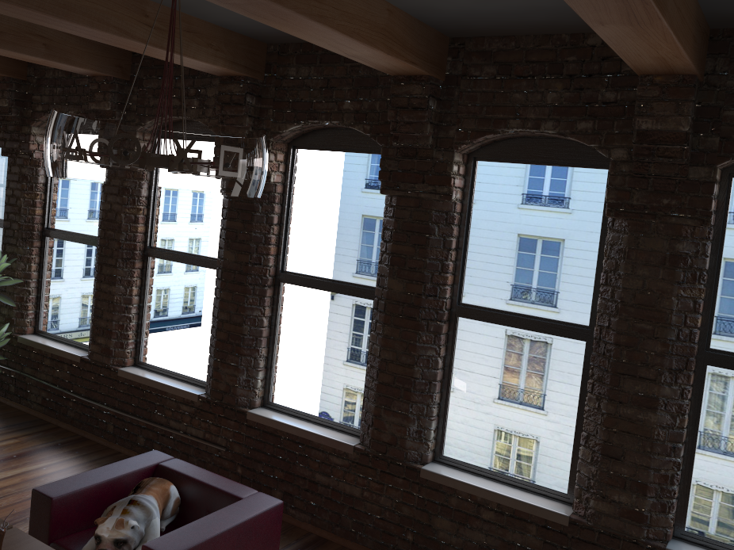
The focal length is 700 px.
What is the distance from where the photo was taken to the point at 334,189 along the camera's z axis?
16.6ft

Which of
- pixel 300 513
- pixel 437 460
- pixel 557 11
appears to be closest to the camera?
pixel 557 11

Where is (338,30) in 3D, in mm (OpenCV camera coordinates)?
(-138, -1166, 3297)

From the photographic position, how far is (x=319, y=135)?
199 inches

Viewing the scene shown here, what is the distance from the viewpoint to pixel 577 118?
12.7 ft

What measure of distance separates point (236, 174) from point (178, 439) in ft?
12.4

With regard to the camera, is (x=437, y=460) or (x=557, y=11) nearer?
(x=557, y=11)

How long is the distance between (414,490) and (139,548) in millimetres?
1703

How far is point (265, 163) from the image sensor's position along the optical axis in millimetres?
2638

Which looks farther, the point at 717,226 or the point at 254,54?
the point at 254,54

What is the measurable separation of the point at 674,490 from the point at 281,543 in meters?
2.52

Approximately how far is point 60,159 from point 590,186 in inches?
114

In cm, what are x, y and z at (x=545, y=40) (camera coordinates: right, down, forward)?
(102, -134, 394)

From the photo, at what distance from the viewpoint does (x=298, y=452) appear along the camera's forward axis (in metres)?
5.06

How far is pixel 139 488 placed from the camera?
159 inches

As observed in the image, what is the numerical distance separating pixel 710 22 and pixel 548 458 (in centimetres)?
257

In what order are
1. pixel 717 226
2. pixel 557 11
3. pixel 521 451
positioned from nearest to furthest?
pixel 557 11 → pixel 717 226 → pixel 521 451

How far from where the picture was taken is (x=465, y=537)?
14.4ft

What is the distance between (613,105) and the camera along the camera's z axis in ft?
12.4

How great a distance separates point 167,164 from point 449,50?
2.50m

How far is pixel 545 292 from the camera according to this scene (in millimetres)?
4250

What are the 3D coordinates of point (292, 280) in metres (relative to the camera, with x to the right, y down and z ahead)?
(-0.56, 0.04, 5.23)

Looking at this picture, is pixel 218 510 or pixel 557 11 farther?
pixel 218 510
